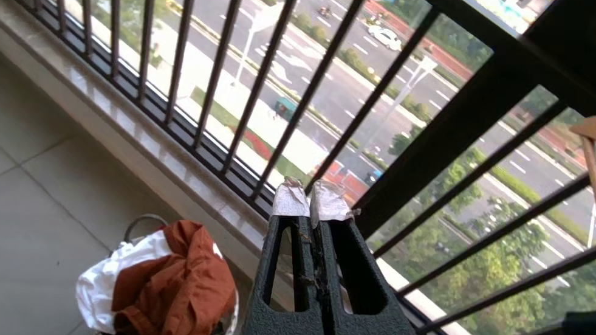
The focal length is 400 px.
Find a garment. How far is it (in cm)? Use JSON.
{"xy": [174, 291], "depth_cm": 80.4}
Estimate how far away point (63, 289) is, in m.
1.109
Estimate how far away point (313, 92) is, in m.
0.812
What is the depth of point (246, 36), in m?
0.879
